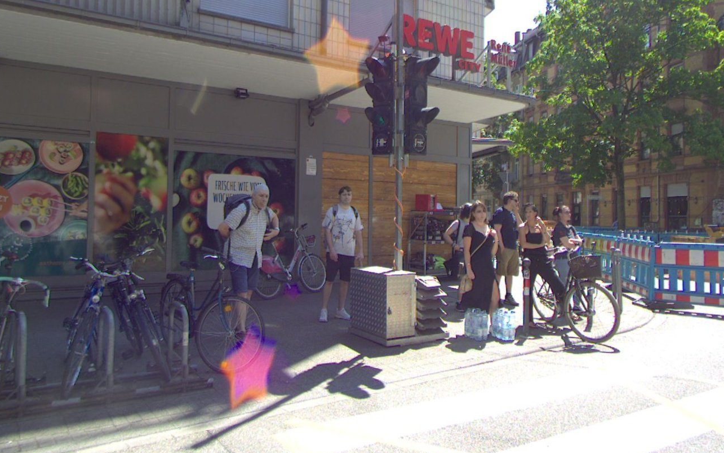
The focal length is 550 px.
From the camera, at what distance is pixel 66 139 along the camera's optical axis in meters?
7.99

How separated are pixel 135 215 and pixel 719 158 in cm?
2953

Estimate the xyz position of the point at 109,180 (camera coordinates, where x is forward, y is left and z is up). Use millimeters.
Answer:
(8396, 3963, 694)

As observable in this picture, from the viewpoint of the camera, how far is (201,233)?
9.31 m

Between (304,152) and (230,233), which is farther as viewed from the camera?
(304,152)

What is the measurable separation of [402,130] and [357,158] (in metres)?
4.42

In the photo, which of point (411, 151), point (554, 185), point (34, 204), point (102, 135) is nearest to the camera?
point (411, 151)

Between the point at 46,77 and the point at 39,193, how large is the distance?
166cm

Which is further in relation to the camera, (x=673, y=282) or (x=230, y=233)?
(x=673, y=282)

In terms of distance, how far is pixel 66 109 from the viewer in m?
8.00

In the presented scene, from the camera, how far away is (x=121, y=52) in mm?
7723

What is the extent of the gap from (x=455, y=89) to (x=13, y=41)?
284 inches

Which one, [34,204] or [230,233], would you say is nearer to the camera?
[230,233]

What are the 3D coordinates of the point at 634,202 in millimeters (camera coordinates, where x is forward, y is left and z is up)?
(39655, -18578, 1646)

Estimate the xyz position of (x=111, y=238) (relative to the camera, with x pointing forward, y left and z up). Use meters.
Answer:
(8.45, 3.94, -0.19)

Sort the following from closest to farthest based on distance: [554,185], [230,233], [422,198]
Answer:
[230,233]
[422,198]
[554,185]

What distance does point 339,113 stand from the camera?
428 inches

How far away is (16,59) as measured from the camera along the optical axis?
756 centimetres

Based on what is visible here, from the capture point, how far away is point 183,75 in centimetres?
882

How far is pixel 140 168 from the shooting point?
867cm

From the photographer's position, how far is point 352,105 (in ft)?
36.3

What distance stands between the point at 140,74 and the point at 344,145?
13.4 ft

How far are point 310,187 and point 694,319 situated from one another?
250 inches
